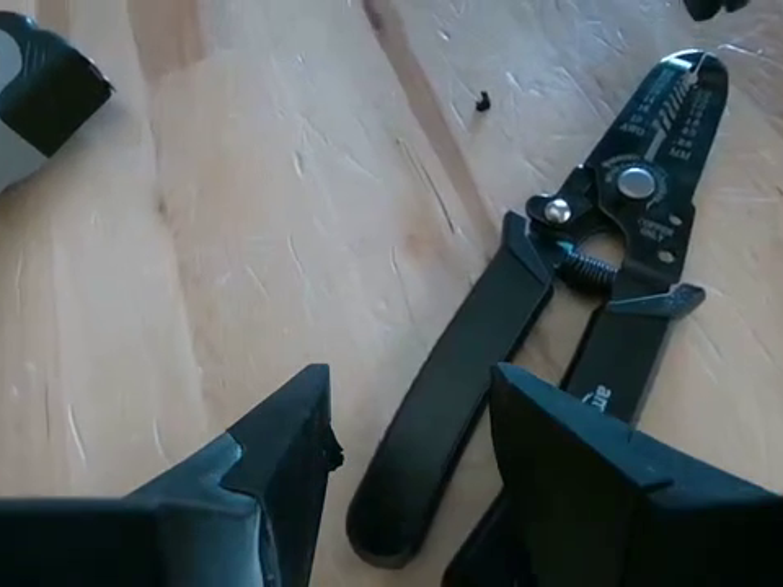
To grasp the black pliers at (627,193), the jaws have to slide right.
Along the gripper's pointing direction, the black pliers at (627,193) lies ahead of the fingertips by 41 mm.
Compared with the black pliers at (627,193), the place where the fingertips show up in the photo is lower.
